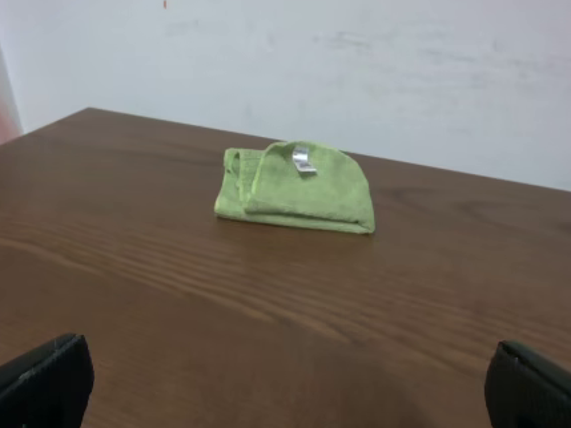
the green cloth at (273, 194) from gripper fingertips ... 35.4 centimeters
